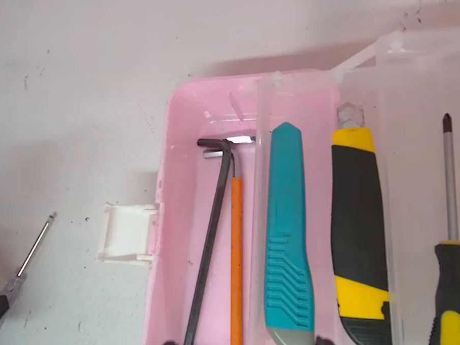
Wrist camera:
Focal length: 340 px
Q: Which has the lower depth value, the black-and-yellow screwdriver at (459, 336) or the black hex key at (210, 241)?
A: The nearer one is the black-and-yellow screwdriver.
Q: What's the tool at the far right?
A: It's a screwdriver with a black and yellow handle.
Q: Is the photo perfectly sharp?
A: No, the photo looks a little soft and grainy.
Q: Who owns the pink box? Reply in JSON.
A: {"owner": null, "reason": "can't tell from the photo"}
